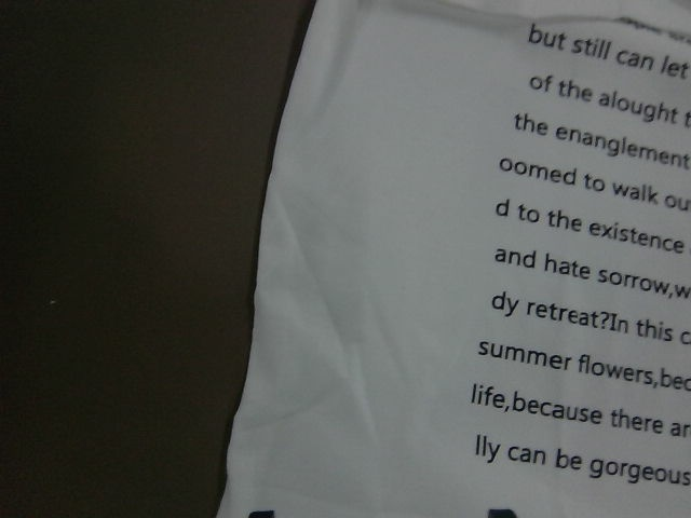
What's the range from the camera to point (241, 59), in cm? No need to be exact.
Roughly 21 cm from the viewpoint.
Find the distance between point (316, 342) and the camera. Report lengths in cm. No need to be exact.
About 21 cm.
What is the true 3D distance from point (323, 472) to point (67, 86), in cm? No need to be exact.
The distance is about 19 cm.
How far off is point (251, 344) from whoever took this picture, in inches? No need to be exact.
Roughly 8 in from the viewpoint.
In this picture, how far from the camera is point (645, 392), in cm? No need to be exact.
Roughly 22 cm.
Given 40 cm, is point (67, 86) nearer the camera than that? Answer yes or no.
Yes
